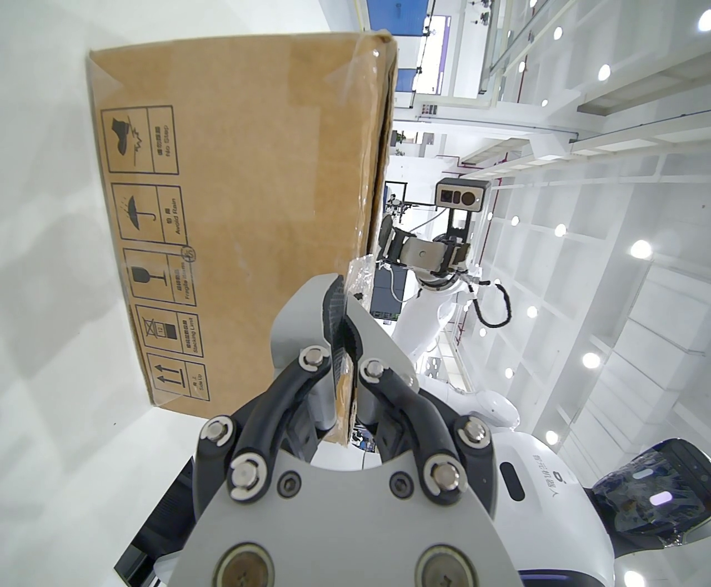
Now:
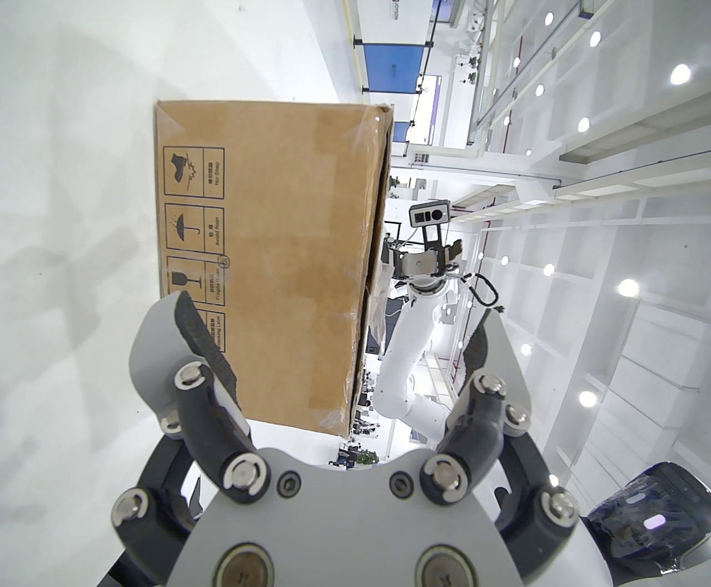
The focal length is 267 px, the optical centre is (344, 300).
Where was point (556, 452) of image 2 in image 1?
[556, 411]
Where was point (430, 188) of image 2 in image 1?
[438, 143]
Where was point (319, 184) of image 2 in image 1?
[298, 149]
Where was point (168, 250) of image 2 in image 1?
[123, 241]
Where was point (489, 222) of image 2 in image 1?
[500, 179]
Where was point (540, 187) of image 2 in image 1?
[556, 141]
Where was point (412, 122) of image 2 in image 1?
[419, 69]
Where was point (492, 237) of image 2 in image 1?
[502, 196]
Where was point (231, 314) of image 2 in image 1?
[205, 316]
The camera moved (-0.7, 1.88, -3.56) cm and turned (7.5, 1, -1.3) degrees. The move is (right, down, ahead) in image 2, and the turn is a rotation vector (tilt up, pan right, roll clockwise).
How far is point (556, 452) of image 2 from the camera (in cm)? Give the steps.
In image 1: (556, 411)
Lens distortion: too large to triangulate
Depth by eye ≈ 414.8 cm
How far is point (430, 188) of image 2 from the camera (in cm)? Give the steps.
In image 1: (438, 143)
Lens distortion: small
Corrected for the turn = (438, 143) rotated by (-7.5, -1, 1.3) degrees = (430, 190)
Disparity in y = 190 − 188 = 2 px, too small to triangulate
Depth by eye ≈ 690.4 cm
